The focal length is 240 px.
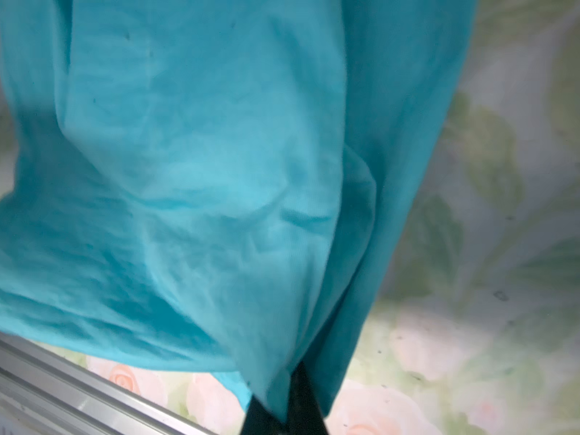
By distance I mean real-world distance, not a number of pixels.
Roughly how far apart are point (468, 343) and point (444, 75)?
0.411 ft

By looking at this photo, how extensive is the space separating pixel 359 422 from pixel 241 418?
124 millimetres

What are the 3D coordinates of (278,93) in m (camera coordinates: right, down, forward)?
(-0.005, -0.048, 0.104)

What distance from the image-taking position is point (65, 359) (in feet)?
0.670

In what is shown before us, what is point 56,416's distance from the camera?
0.214m

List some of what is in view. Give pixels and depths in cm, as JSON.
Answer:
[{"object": "cloth", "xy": [206, 181], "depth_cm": 11.7}]

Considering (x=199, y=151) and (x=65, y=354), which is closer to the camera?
(x=199, y=151)

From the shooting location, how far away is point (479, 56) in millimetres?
117

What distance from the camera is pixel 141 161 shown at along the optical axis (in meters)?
0.129

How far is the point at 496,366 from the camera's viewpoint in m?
0.132

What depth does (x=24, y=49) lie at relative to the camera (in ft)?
0.493

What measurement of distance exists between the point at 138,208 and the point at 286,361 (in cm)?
11.0

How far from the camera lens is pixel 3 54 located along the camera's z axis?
0.154 metres

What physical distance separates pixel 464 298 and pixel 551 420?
2.82 inches

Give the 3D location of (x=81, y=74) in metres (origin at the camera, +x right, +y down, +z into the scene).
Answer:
(-0.123, -0.078, 0.137)

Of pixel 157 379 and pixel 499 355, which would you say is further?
pixel 157 379

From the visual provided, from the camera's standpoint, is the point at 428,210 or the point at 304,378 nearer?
the point at 304,378

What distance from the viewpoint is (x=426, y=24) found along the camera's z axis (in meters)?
0.118
